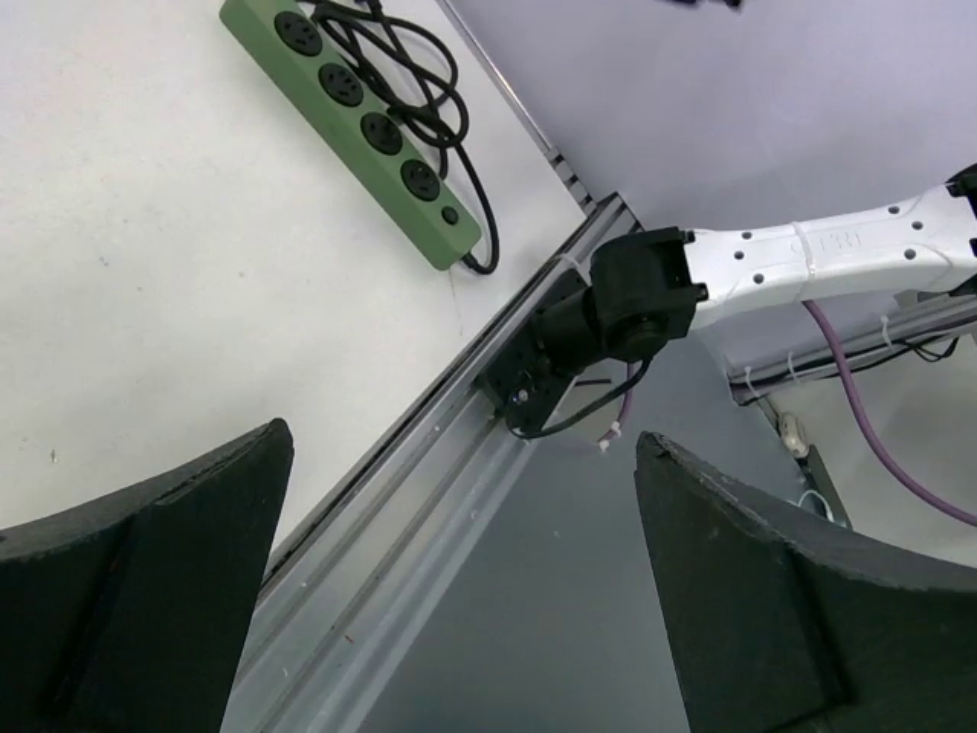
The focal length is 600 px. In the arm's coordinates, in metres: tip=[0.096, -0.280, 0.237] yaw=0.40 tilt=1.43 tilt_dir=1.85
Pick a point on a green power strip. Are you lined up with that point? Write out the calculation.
Green power strip: pixel (347, 115)
Where the gripper would land if lowered straight down: (180, 564)
Gap right in the image ~ 0.027 m
Gap up in the image ~ 0.321 m
Image right, in the arm's axes = (cos(yaw), sin(yaw)) = (cos(0.40), sin(0.40)) = (0.921, 0.389)
Image up, in the arm's axes = (-sin(yaw), cos(yaw)) = (-0.389, 0.921)
Move = gap right * image right + gap up * image up = 0.027 * (0.921, 0.389) + 0.321 * (-0.389, 0.921) = (-0.100, 0.306) m
New position = tip + move = (0.096, -0.280) + (-0.100, 0.306) = (-0.004, 0.026) m
Distance to move = sqrt((-0.100)**2 + 0.306**2) = 0.322 m
Lined up (within 0.02 m)? 0.322 >= 0.02, so no
